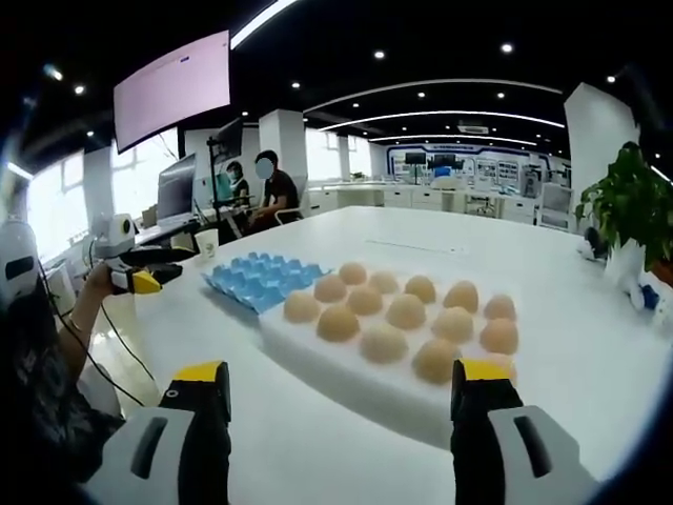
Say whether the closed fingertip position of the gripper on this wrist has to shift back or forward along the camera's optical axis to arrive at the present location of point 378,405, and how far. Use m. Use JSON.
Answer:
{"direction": "forward", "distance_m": 0.030}

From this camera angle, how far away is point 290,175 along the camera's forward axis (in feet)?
14.23

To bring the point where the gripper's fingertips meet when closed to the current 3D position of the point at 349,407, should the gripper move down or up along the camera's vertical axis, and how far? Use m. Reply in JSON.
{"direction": "down", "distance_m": 0.071}

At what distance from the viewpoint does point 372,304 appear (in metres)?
0.24

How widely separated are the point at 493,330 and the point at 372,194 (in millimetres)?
4055

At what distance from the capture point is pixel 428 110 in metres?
4.08

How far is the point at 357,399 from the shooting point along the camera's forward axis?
0.17 metres

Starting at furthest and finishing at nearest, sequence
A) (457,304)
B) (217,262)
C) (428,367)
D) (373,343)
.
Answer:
(217,262), (457,304), (373,343), (428,367)

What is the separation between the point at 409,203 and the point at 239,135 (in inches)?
83.94

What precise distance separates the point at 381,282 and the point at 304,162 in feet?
16.23

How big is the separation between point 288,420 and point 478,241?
63.3 centimetres

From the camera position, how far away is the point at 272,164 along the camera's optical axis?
76.07 inches

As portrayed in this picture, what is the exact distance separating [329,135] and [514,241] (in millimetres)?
6380

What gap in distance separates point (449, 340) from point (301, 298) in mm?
164

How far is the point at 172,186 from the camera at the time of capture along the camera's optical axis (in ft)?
2.20

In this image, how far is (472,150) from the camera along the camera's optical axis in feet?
17.84

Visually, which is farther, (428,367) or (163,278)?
(163,278)

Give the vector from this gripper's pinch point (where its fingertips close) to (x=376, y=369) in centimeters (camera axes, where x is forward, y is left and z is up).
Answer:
(3.7, -1.9, -3.3)

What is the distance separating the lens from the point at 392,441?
0.13 metres

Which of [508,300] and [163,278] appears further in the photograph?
[163,278]

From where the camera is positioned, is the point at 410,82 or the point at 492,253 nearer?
the point at 492,253

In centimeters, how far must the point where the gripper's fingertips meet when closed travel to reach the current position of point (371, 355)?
5.8

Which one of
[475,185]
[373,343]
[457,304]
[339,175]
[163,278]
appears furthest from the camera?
[339,175]

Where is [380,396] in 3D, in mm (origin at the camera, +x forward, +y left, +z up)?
(154, -32, -109)

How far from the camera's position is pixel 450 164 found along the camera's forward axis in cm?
478.5

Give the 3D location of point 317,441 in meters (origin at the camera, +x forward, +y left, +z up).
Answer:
(0.132, 0.018, -0.141)

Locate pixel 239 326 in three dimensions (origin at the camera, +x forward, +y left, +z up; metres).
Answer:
(0.283, 0.143, -0.093)
